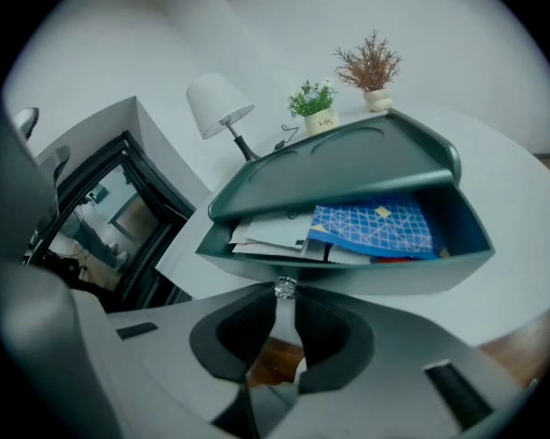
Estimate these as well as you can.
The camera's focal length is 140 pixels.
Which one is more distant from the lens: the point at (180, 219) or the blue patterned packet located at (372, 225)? point at (180, 219)
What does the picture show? A gripper is at the front of an open dark green box holding papers and a blue patterned item, on a white table with a lamp and two potted plants.
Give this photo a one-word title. Drawer
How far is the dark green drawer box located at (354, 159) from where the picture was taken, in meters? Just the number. 0.098
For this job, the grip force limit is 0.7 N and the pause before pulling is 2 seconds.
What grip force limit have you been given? The grip force limit is 0.7 N.
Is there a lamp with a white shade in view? Yes, a lamp with a white shade is in view.
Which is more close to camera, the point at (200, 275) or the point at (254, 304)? point at (254, 304)
